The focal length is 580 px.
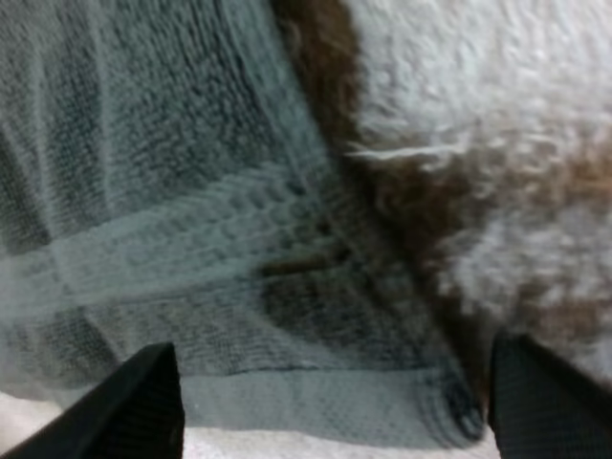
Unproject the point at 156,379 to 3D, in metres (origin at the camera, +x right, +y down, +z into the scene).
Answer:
(-0.026, 0.023, 0.097)

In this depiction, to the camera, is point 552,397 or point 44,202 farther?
point 44,202

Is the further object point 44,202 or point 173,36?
point 44,202

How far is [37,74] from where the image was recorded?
0.157 meters

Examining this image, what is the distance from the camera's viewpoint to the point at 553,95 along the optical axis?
92 millimetres

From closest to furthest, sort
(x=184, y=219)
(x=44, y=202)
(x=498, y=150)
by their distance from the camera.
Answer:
(x=498, y=150) < (x=184, y=219) < (x=44, y=202)

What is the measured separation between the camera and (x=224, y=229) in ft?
0.457

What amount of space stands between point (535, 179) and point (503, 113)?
0.012 meters

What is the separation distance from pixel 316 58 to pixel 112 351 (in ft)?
0.430

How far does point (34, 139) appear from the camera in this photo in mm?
172

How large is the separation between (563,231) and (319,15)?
5.9cm

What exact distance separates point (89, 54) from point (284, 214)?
63 mm

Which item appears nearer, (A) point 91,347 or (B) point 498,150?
(B) point 498,150

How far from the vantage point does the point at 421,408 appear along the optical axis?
13.0 centimetres

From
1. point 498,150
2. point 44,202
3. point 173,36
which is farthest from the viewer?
point 44,202

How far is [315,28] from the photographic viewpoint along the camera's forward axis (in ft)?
0.366

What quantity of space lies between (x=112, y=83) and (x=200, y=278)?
0.052 metres

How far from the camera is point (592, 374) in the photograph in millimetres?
106

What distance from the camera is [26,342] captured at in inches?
9.25

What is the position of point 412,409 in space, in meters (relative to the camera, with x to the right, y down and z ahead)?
(0.022, 0.039, 0.132)

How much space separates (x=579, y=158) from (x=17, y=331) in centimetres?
22.0

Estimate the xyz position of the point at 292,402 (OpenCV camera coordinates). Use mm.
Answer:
(-6, 44, 158)

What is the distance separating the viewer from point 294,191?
0.121m
